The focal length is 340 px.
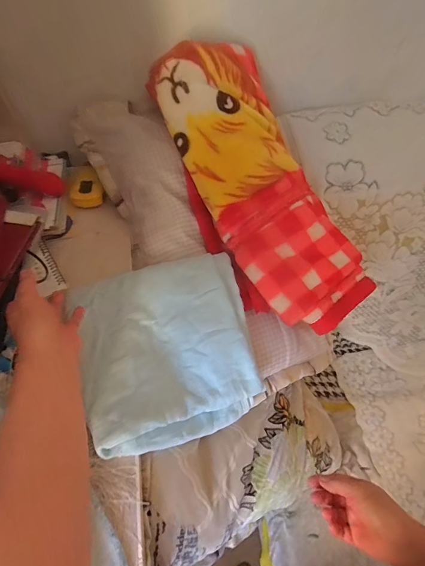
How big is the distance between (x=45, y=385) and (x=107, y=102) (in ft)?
2.269

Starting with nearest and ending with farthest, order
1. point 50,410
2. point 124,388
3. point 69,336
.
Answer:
point 50,410
point 69,336
point 124,388

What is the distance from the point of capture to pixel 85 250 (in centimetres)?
78.2

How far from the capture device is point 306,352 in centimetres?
69.7

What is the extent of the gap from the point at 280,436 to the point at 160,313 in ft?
1.058

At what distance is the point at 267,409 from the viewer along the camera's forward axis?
2.114 ft

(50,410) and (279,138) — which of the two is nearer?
(50,410)

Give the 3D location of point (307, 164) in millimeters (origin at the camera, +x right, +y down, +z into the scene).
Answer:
(215, -268, 772)

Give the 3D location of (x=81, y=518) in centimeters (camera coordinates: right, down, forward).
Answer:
(-10.0, 18.0, 26.1)

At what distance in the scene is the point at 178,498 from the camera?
0.482 m

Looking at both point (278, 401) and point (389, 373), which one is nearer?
point (278, 401)

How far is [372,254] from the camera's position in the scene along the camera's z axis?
84.2 cm

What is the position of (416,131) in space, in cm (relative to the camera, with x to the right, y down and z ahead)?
(52.0, -38.6, 87.0)

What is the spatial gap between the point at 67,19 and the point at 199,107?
1.227ft

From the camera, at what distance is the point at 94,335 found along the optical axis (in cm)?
54.8

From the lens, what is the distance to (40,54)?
720mm

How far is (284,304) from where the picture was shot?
56.9 cm

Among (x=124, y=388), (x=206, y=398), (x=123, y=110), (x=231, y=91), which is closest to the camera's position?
(x=124, y=388)

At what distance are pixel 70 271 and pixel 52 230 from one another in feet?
0.380

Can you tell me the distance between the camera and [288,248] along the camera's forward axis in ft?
1.938

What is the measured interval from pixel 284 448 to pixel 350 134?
2.299ft

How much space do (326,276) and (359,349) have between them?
0.542 meters

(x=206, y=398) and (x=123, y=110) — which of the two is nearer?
(x=206, y=398)
